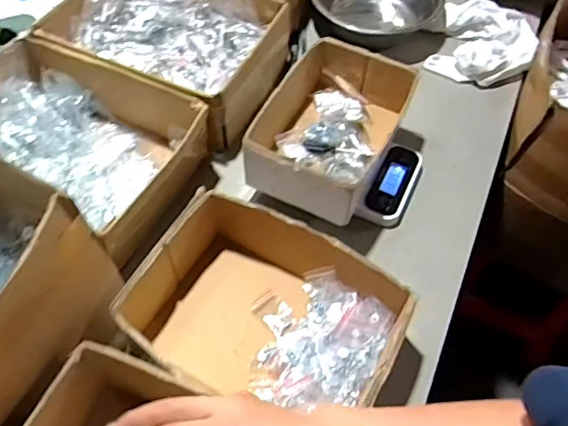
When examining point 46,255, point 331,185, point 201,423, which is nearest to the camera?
point 201,423

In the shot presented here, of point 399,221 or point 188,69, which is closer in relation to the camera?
point 399,221

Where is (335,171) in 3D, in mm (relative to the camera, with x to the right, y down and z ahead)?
(74, -59, 735)

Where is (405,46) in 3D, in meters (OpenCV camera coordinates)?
(0.233, -0.319, 0.984)

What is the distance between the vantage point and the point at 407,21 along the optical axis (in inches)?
40.82

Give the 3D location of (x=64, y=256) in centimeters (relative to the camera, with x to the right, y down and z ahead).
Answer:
(-20.5, 4.1, 48.2)

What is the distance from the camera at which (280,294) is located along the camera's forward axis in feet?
2.236

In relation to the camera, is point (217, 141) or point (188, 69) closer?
point (217, 141)

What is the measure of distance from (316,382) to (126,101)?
1.641 feet

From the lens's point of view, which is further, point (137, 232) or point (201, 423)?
point (137, 232)

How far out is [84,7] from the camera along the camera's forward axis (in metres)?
0.846

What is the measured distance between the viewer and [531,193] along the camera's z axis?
91.0cm

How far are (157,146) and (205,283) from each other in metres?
0.248

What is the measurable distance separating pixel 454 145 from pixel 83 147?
0.569 m

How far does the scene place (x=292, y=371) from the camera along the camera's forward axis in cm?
61.0

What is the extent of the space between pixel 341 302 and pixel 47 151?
455mm

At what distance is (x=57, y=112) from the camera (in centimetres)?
77.9

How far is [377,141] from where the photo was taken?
80.3 cm

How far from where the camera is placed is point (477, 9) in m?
0.999

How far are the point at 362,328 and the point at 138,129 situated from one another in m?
0.466

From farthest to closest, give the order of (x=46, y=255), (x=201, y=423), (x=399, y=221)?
(x=399, y=221), (x=46, y=255), (x=201, y=423)

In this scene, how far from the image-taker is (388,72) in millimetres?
779

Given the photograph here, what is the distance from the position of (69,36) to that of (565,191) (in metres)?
0.877
